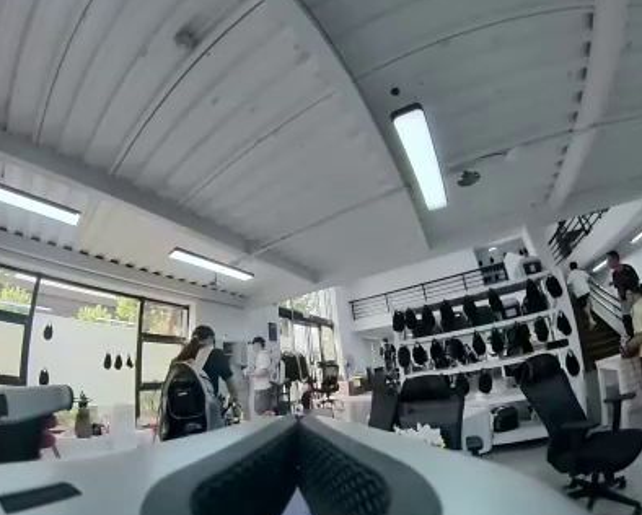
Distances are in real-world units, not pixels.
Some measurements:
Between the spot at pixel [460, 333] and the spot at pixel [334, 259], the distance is two hundred fourteen centimetres.
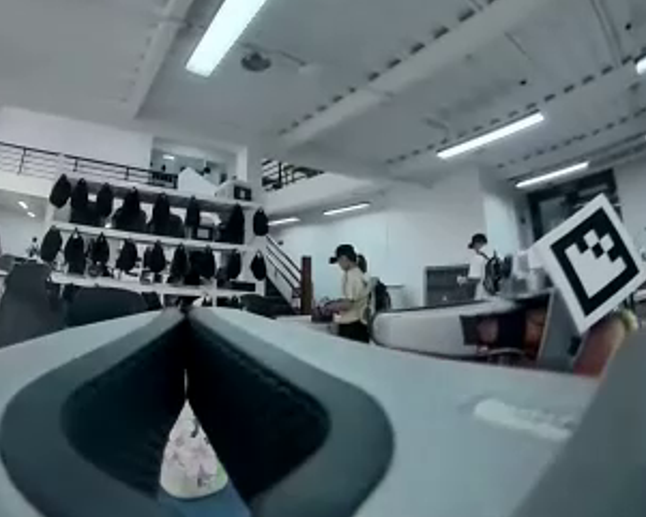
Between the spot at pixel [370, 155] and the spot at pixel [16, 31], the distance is four hundred sixty-eight centimetres.
